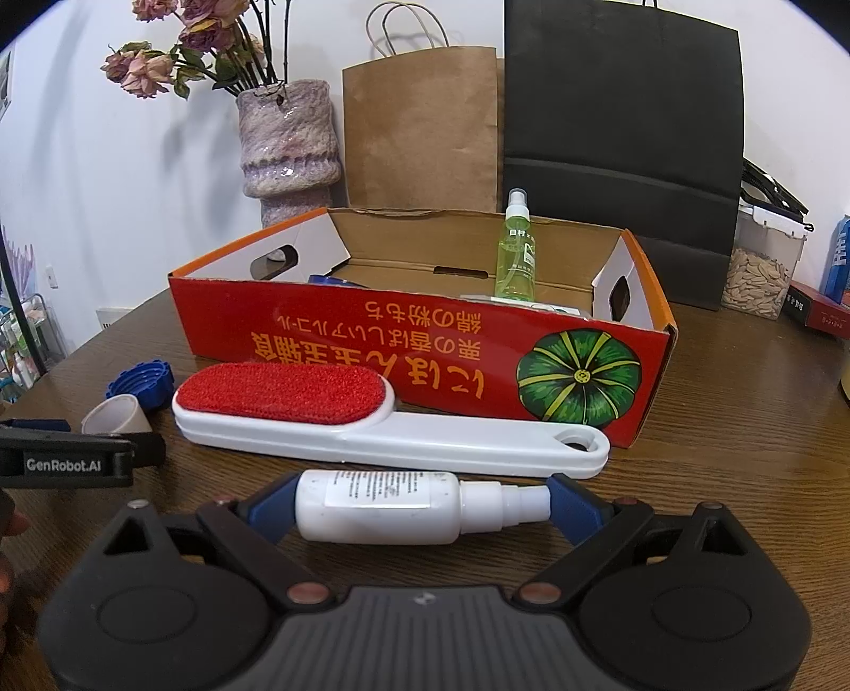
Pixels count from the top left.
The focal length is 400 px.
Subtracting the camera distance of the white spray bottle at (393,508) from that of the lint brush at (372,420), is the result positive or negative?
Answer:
positive
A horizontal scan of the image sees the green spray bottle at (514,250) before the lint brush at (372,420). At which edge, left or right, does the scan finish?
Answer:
left
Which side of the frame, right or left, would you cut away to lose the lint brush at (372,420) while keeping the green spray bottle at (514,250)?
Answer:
left
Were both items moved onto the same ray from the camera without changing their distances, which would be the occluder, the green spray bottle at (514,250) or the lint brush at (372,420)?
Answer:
the lint brush
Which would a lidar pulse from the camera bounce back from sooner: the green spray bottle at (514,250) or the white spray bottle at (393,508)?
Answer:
the white spray bottle
